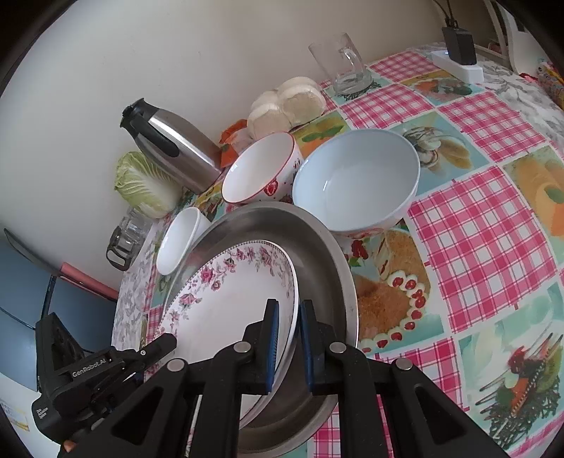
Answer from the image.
Prompt: Kindly provide the distance between the floral plate located at (229, 303) and the big steel pan located at (317, 254). Give it in metres. Just the number.
Response: 0.10

Prompt: Please estimate how far the spot at pixel (402, 292) lies from the spot at pixel (212, 146). Give it in metres. Just the number.
Response: 0.48

Prompt: Checking: how far is the floral plate located at (229, 303) from my camera right now? Give it in metres. Just the number.
Response: 0.19

